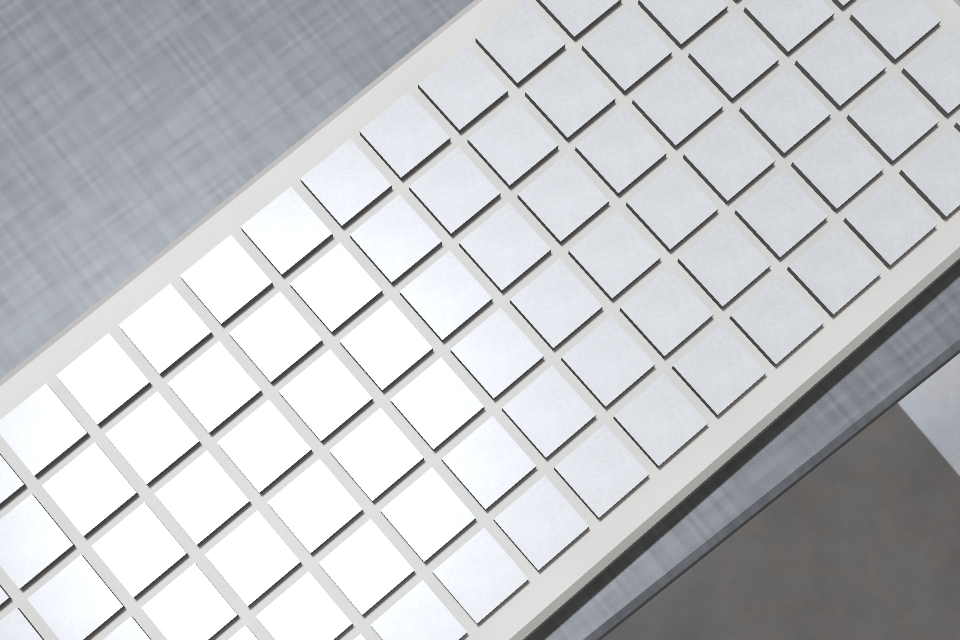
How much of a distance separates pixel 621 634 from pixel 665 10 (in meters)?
0.643

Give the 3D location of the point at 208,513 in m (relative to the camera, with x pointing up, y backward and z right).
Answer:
(-0.046, -0.461, -0.064)

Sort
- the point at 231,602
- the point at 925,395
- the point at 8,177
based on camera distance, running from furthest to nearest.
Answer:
the point at 925,395 → the point at 8,177 → the point at 231,602

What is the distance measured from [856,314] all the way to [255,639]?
0.164m

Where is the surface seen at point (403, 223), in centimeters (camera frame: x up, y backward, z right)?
(2.4, -47.9, -1.9)

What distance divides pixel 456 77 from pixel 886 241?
0.114 metres

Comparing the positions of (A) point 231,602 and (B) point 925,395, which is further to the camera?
(B) point 925,395

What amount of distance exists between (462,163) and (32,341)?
11.7 centimetres

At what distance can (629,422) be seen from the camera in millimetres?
467

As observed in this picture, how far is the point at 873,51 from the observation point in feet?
1.617

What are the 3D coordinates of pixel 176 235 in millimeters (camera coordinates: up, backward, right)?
(21, -496, -77)

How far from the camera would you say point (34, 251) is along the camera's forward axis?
495mm

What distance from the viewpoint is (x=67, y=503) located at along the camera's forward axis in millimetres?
462

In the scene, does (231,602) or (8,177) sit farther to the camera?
(8,177)

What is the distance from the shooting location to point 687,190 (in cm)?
48.1

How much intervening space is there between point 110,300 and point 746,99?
0.166 meters

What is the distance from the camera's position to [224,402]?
468 mm

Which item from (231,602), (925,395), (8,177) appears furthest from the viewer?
(925,395)

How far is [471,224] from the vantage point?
1.581 ft

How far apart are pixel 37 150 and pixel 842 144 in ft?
0.670

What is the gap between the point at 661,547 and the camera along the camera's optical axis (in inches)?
18.76

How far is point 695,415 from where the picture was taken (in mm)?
467

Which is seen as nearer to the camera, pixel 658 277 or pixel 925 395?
pixel 658 277
